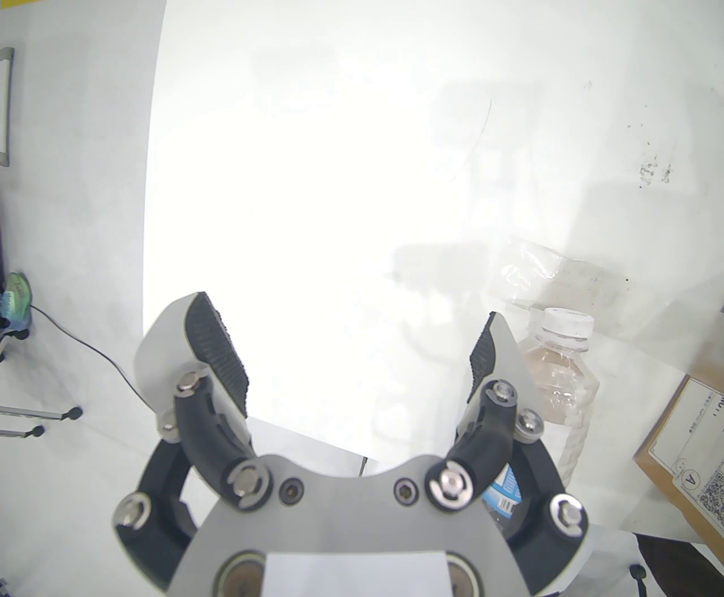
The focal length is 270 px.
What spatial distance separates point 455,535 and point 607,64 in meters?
0.282

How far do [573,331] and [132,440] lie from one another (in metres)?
1.729

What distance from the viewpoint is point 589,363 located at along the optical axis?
21.0 centimetres

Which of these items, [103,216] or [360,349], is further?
[103,216]

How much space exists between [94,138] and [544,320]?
1.495 metres

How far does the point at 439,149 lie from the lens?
0.643ft

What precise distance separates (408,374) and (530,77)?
0.800 ft

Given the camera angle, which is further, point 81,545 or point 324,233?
point 81,545

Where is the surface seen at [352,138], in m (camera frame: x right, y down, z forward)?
(0.001, -0.126, 0.205)

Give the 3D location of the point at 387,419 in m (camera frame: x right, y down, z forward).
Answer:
(0.035, 0.116, 0.260)

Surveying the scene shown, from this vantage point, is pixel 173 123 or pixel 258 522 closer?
pixel 258 522

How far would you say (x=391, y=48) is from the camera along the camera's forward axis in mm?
185

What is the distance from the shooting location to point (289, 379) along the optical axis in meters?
0.270

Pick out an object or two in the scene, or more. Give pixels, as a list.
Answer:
- clear water bottle (557, 373)

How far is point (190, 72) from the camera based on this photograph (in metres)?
0.216

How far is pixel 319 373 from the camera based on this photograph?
26.2 cm

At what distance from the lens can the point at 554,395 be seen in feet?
0.557

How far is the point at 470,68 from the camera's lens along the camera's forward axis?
7.05 inches
